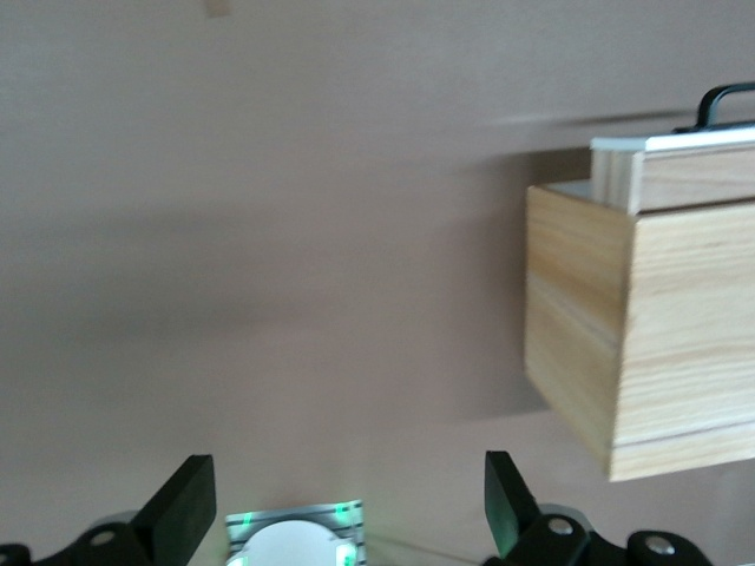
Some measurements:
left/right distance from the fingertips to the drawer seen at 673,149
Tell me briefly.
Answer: Roughly 23.6 cm right.
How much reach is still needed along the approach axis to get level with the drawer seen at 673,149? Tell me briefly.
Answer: Approximately 20.1 cm.
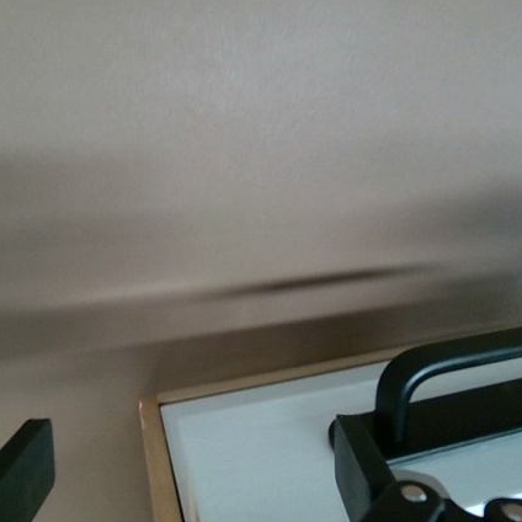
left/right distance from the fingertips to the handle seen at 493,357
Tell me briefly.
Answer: Roughly 11.3 cm right.
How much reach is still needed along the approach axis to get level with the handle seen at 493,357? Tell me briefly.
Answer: Approximately 2.1 cm.
